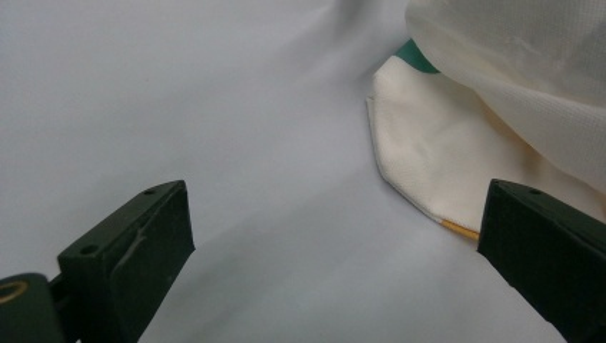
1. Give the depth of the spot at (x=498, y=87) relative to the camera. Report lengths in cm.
Somewhere near 11.7 centimetres.
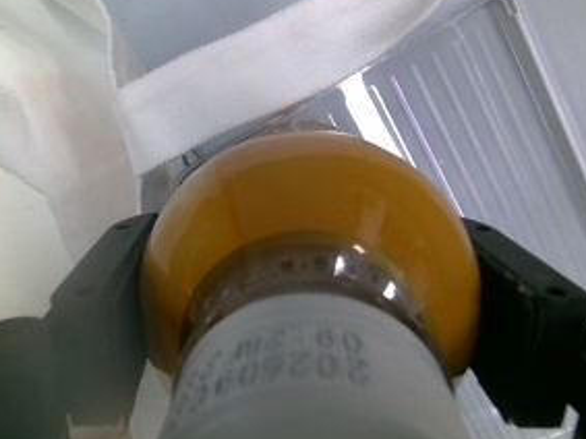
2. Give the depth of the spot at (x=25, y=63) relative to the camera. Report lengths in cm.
Somewhere near 13.8 centimetres.
